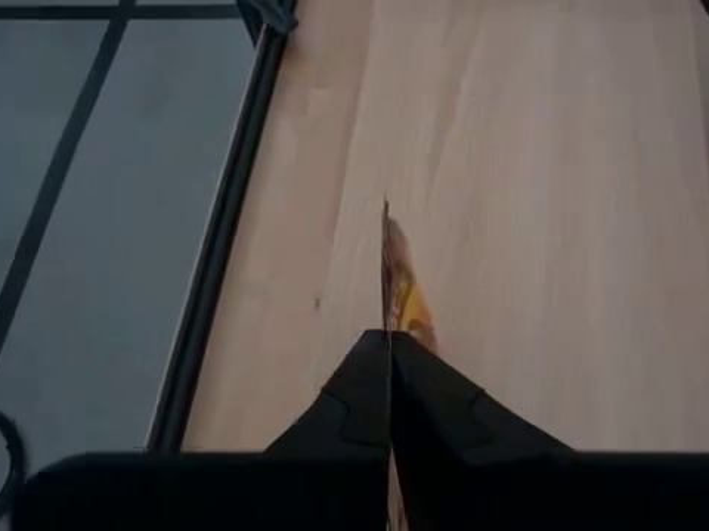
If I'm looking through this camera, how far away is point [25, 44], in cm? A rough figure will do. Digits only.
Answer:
180
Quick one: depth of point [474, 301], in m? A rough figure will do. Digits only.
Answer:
0.25
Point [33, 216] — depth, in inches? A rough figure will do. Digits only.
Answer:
59
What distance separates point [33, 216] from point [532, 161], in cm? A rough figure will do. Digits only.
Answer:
167
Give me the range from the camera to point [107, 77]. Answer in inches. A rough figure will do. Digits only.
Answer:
66
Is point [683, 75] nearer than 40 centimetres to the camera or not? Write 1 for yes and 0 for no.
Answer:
1
